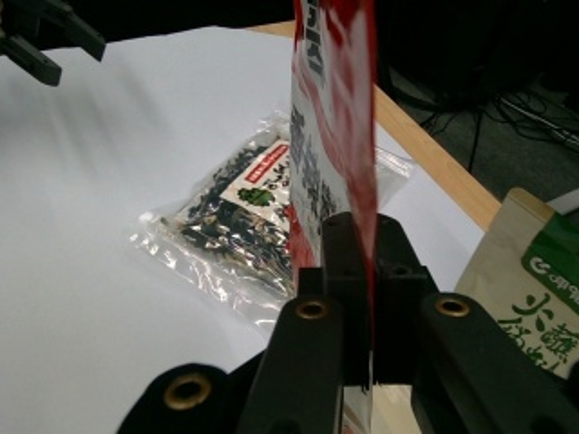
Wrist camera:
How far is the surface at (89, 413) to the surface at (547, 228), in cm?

Approx. 33.6 centimetres

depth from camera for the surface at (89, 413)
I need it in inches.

Approx. 11.6 inches

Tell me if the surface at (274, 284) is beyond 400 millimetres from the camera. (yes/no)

No

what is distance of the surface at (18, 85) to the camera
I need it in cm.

Approx. 50.7 centimetres

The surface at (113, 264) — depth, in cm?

Approx. 36.8 centimetres

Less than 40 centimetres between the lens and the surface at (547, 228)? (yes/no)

Yes

